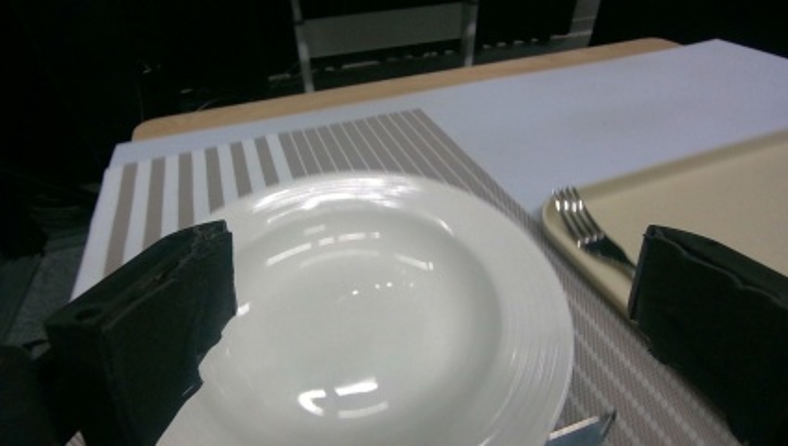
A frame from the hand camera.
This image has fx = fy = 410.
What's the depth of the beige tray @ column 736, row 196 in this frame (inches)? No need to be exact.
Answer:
Estimated at 12 inches.
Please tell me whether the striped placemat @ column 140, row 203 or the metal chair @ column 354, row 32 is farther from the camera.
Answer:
Probably the metal chair.
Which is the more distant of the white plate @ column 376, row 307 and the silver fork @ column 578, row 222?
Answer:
The silver fork is the more distant one.
